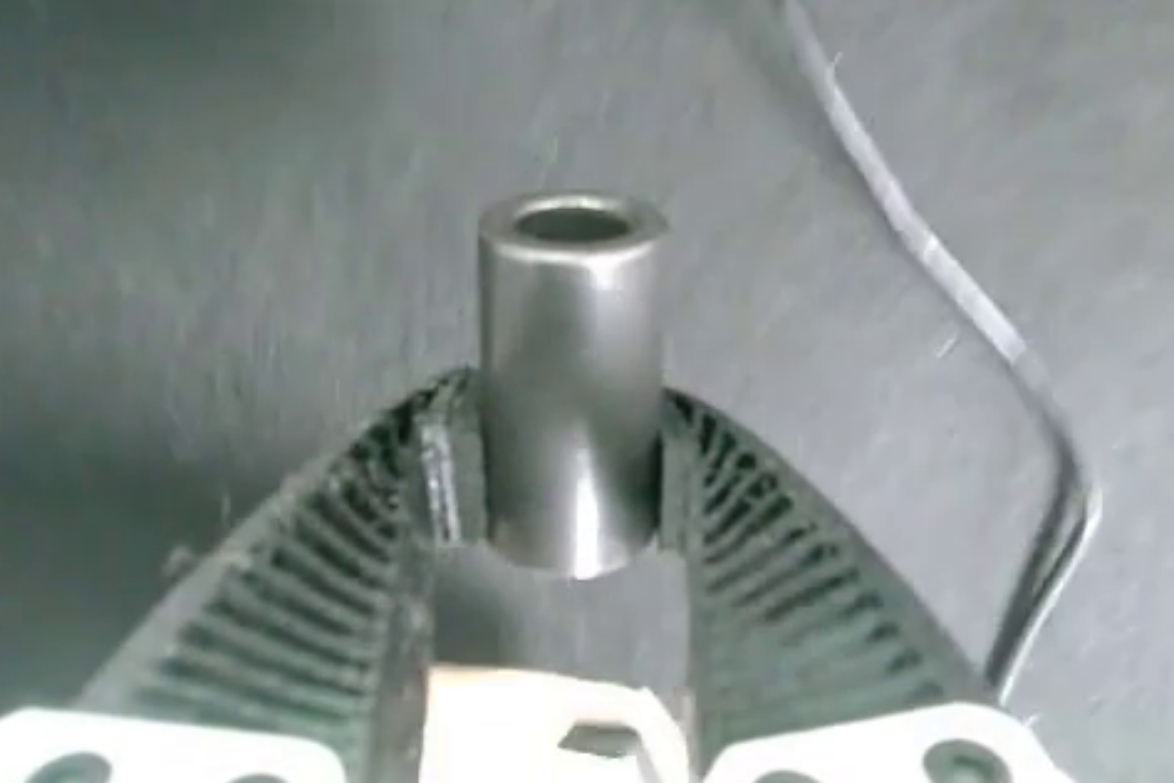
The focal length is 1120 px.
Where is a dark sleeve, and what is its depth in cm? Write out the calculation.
Pixel: (575, 323)
Edge pixels: (562, 575), (574, 194)
Size in the image = sqrt((574 - 562)**2 + (575 - 194)**2) = 381 px
Physical size ~ 4.1 cm
Distance = focal length * physical size / size in the image = 1120 * 4.1 / 381 = 12.1 cm
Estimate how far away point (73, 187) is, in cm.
20.9
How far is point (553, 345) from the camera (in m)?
0.112
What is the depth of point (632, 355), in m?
0.114
